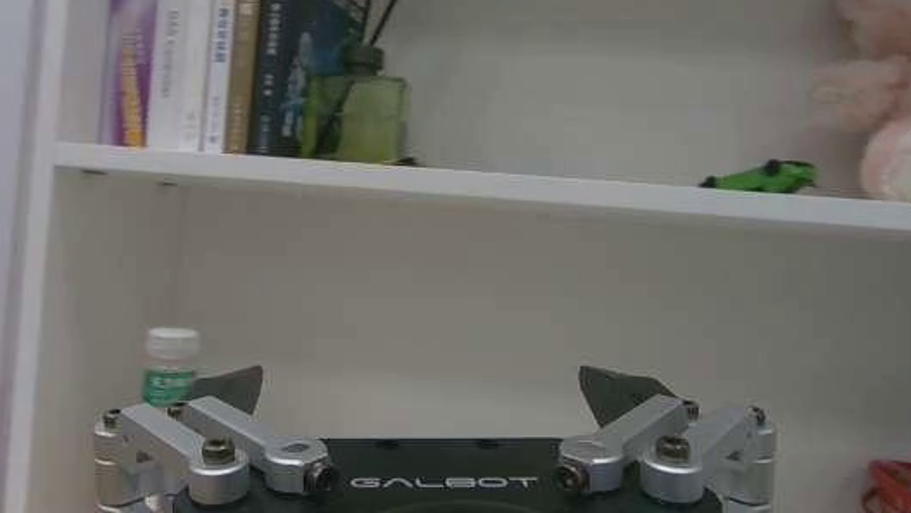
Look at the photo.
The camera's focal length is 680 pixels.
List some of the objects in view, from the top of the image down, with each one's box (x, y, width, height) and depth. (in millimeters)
1. green glass bottle: [302, 43, 107, 121], 608 mm
2. green toy car: [699, 159, 119, 34], 491 mm
3. plastic bottle: [143, 326, 57, 82], 529 mm

